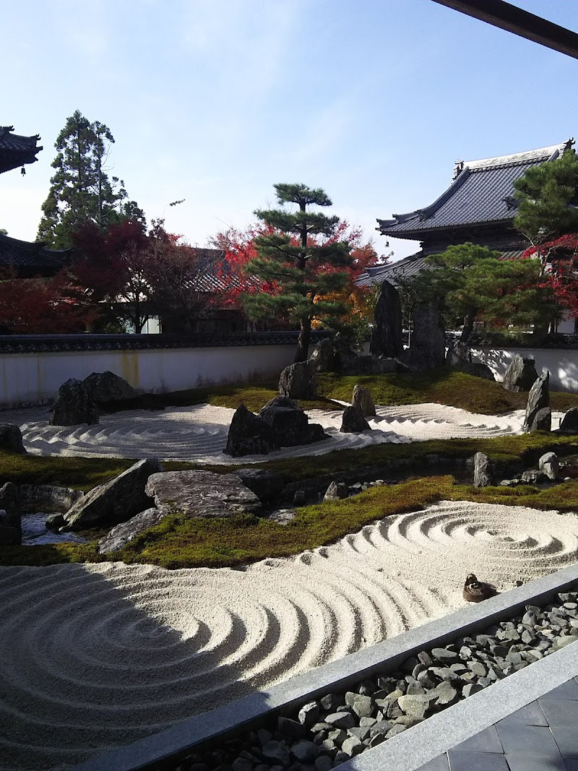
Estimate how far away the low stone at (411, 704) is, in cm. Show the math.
Opposite edges: (397, 703), (429, 703)
Physical size ~ 17.2 cm
Size in pixels = 429 - 397 = 32 px
Focal length ~ 640 px
Distance = focal length * physical size / size in pixels = 640 * 17.2 / 32 = 344.0 cm
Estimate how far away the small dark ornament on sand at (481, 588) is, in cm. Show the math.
Opposite edges: (462, 591), (496, 591)
Physical size ~ 26.7 cm
Size in pixels = 496 - 462 = 34 px
Distance = focal length * physical size / size in pixels = 640 * 26.7 / 34 = 502.6 cm
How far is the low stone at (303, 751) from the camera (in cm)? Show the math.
Opposite edges: (290, 751), (319, 751)
Physical size ~ 13.7 cm
Size in pixels = 319 - 290 = 29 px
Distance = focal length * physical size / size in pixels = 640 * 13.7 / 29 = 302.3 cm
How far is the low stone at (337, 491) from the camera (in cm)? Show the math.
Opposite edges: (324, 495), (348, 495)
Physical size ~ 32.8 cm
Size in pixels = 348 - 324 = 24 px
Distance = focal length * physical size / size in pixels = 640 * 32.8 / 24 = 874.7 cm
